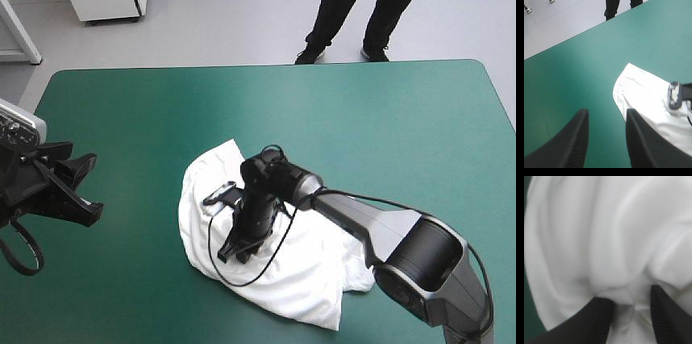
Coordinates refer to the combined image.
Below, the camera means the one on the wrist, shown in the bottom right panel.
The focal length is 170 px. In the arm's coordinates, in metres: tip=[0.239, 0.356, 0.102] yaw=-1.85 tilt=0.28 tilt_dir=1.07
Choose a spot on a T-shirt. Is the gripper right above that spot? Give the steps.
T-shirt: pixel (630, 228)
Where the gripper would land: (632, 297)
Gap right in the picture: about -0.002 m
Gap up in the picture: about 0.048 m
Picture right, in the arm's axes = (cos(yaw), sin(yaw)) = (cos(-1.85), sin(-1.85)) = (-0.276, -0.961)
Picture up, in the arm's axes = (-sin(yaw), cos(yaw)) = (0.961, -0.276)
Move = gap right * picture right + gap up * picture up = -0.002 * (-0.276, -0.961) + 0.048 * (0.961, -0.276) = (0.047, -0.011) m
Goal = tip + move = (0.239, 0.356) + (0.047, -0.011) = (0.286, 0.345) m
Length of the move = sqrt(0.047^2 + (-0.011)^2) = 0.048 m
Lined up (within 0.02 m)? 0.048 >= 0.02, so no
